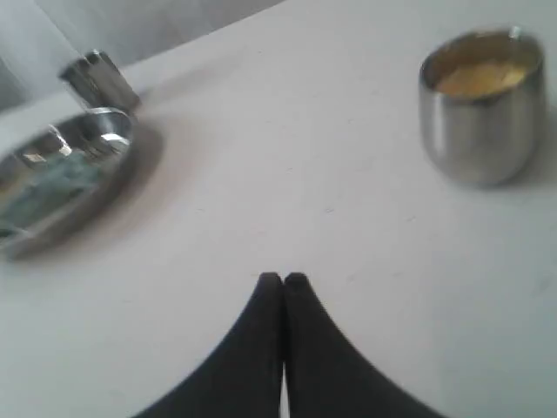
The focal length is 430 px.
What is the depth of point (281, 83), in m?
0.507
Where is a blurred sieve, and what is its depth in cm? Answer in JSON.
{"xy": [62, 173], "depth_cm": 48.5}
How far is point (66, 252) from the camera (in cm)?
43.6
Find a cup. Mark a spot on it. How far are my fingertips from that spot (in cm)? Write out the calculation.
Where the fingertips would meet: pixel (282, 303), depth ≈ 12.0 cm
Cup: pixel (481, 113), depth ≈ 24.1 cm
Forward = object depth − fingertip depth = 24.1 − 12.0 = 12.1 cm
Right of the fingertips ≈ 11.2 cm
Down from the fingertips ≈ -7.4 cm
Distance = √(forward² + right² + down²) = √(12.1² + 11.2² + (-7.4)²) = 18.1 cm
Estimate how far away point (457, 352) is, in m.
0.230
